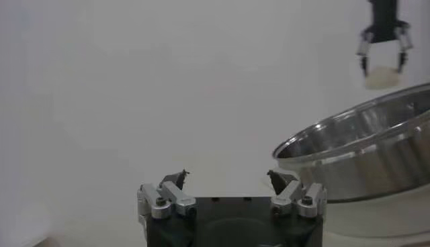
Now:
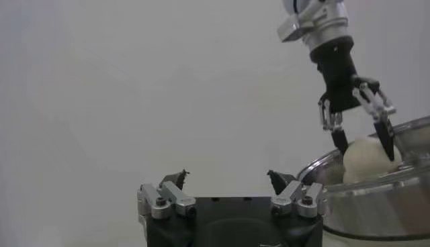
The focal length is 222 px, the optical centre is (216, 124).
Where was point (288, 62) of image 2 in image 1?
[268, 42]
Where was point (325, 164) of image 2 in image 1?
[300, 139]
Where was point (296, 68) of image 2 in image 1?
[275, 48]
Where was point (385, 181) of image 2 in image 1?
[348, 149]
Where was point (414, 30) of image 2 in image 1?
hidden
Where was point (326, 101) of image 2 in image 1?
moved
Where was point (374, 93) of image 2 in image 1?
moved
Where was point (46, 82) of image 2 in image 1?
[15, 62]
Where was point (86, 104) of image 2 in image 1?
[61, 86]
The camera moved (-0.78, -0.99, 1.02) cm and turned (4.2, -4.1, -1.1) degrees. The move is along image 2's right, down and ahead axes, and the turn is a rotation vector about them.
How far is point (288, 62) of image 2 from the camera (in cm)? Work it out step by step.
Match in image 1: (268, 42)
Lens distortion: small
With the camera's turn undone = (268, 42) rotated by (-4.2, 4.1, 1.1) degrees = (285, 60)
Disparity in x = 285 − 288 = -3 px, too small to triangulate
Depth by eye ≈ 67.7 cm
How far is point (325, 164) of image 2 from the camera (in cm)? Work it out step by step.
Match in image 1: (300, 139)
Lens distortion: small
With the camera's turn undone = (300, 139) rotated by (-4.2, 4.1, 1.1) degrees = (319, 158)
Disparity in x = 319 − 325 = -6 px, too small to triangulate
Depth by eye ≈ 46.6 cm
